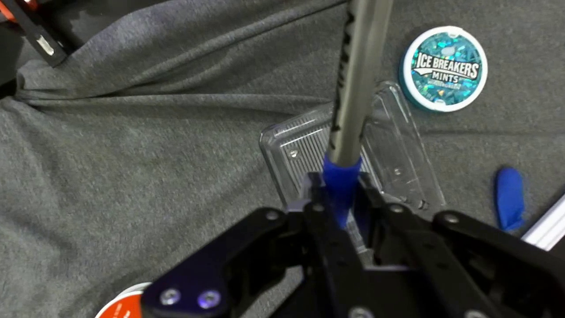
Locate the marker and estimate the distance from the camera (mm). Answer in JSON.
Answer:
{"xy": [359, 84], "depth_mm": 127}

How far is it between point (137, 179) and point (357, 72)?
25.3cm

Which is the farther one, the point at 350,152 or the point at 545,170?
the point at 545,170

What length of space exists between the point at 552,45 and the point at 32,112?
50.4cm

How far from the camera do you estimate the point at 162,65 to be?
0.295 meters

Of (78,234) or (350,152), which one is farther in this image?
(78,234)

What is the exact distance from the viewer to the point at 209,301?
0.084 meters

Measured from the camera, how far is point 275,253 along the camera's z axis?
0.118 m

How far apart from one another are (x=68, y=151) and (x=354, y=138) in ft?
0.930

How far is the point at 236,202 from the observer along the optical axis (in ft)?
1.022

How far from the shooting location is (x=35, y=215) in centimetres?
30.5

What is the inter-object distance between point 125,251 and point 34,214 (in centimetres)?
9.1

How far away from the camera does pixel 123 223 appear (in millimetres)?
308

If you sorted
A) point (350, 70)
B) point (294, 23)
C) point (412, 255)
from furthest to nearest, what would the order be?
point (294, 23) → point (350, 70) → point (412, 255)

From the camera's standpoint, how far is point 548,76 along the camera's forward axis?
321 mm

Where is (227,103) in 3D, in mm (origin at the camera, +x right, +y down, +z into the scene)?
(-51, -54, 305)

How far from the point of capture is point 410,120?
0.311 m

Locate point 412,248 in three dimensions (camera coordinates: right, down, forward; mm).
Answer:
(39, 26, 96)
